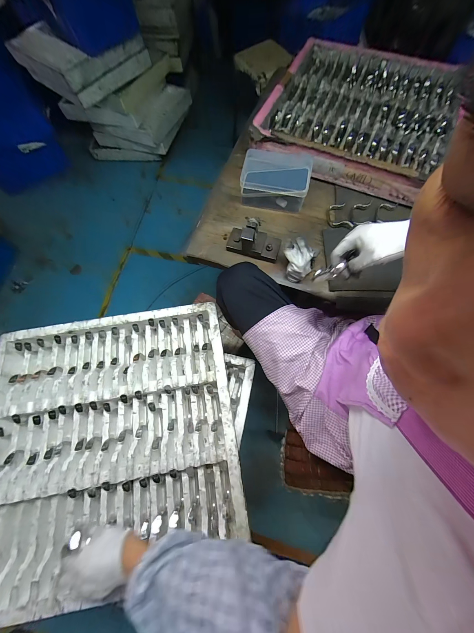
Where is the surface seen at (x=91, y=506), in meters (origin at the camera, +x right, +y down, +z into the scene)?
(-0.303, 0.397, 0.482)

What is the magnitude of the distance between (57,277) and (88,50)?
4.302 feet

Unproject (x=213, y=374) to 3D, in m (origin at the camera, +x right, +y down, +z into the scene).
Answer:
(-0.056, 0.138, 0.554)

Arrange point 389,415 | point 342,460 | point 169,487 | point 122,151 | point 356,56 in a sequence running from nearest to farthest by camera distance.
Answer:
point 389,415
point 342,460
point 169,487
point 356,56
point 122,151

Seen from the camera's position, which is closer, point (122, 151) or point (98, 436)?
point (98, 436)

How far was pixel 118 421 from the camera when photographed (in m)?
0.539

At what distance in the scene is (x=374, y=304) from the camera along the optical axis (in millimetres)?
556

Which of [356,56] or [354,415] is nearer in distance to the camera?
[354,415]

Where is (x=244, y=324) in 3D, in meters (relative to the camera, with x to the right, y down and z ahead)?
(0.016, 0.017, 0.527)

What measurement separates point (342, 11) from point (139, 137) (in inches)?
70.94

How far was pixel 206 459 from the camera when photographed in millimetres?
489

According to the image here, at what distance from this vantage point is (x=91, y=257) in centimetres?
163.0

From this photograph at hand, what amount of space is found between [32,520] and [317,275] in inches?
30.00

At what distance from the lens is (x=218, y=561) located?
32.2cm

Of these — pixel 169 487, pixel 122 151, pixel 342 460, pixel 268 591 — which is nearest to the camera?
pixel 268 591

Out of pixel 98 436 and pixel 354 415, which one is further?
pixel 98 436

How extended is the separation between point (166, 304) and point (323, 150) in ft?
3.866

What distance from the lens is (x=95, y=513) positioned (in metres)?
0.481

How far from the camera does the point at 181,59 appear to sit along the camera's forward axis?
5.773 feet

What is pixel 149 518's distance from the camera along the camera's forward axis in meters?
0.468

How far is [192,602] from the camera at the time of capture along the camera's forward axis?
0.958ft

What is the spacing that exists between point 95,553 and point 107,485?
0.137m

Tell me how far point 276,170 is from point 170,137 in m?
1.640
